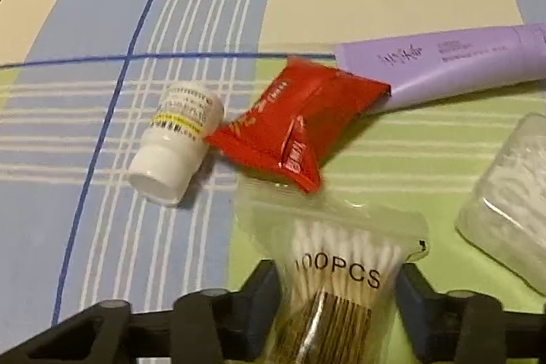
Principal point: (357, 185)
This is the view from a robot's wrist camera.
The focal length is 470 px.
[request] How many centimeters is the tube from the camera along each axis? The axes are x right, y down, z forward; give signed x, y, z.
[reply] (5.2, -4.9, 20.9)
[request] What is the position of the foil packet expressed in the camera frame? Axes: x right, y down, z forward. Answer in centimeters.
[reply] (-1.4, -1.5, 17.7)
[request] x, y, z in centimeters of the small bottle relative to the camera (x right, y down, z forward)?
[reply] (-6.4, -1.1, 17.5)
